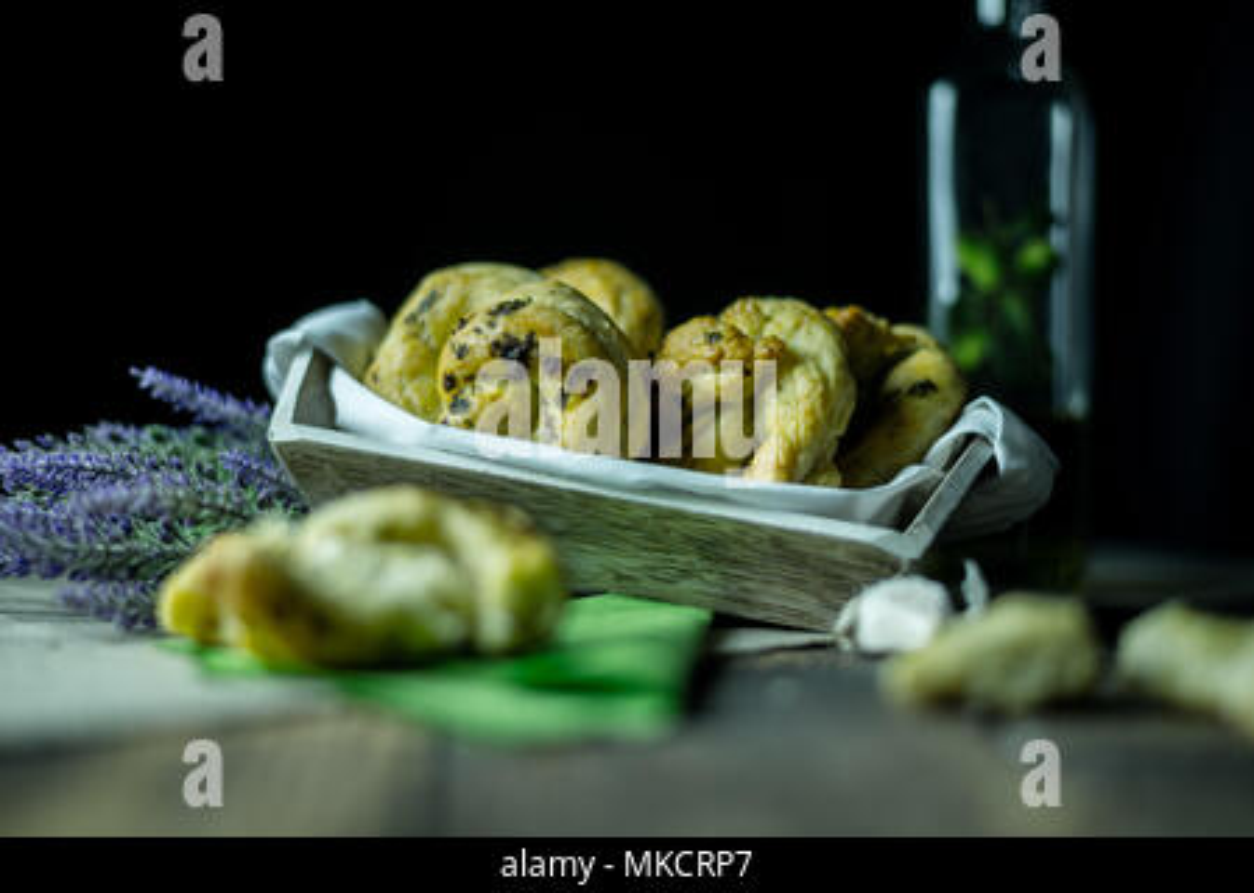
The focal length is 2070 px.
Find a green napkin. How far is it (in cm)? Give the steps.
Position in the image: (534, 685)
Endpoints: (171, 646), (691, 668)
Size in the image = √((691 - 171)² + (668 - 646)²) = 520 px
True size ≈ 16.6 cm
Depth = focal length · true size / size in the image = 2070 · 16.6 / 520 = 66.1 cm
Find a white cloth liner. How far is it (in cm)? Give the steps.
Position in the image: (632, 475)
Endpoints: (263, 369), (1045, 498)
Size in the image = √((1045 - 263)² + (498 - 369)²) = 793 px
True size ≈ 32.7 cm
Depth = focal length · true size / size in the image = 2070 · 32.7 / 793 = 85.4 cm
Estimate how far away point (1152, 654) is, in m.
0.675
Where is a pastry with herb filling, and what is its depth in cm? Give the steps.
Position in the image: (372, 584)
Endpoints: (160, 595), (559, 573)
Size in the image = √((559 - 160)² + (595 - 573)²) = 400 px
True size ≈ 13.1 cm
Depth = focal length · true size / size in the image = 2070 · 13.1 / 400 = 67.8 cm
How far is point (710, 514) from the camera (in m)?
0.777
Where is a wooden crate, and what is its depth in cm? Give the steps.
Position in the image: (629, 526)
Endpoints: (272, 442), (903, 570)
Size in the image = √((903 - 272)² + (570 - 442)²) = 644 px
True size ≈ 24.9 cm
Depth = focal length · true size / size in the image = 2070 · 24.9 / 644 = 80.0 cm
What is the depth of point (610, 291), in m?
0.927
